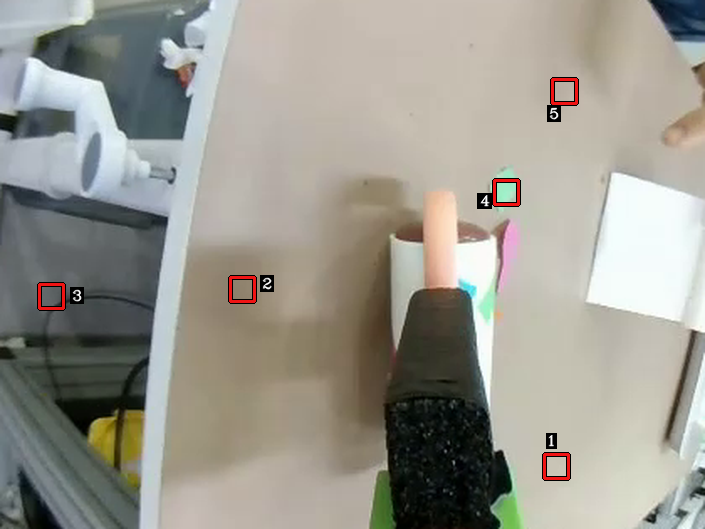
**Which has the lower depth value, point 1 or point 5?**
Pretty sure it's point 5.

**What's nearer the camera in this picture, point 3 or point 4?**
I'd say point 4.

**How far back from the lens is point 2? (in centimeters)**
Its depth is about 22 cm.

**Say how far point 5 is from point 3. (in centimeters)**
Around 88 cm, point to point.

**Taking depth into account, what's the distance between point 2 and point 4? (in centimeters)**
Roughly 17 cm in a straight line.

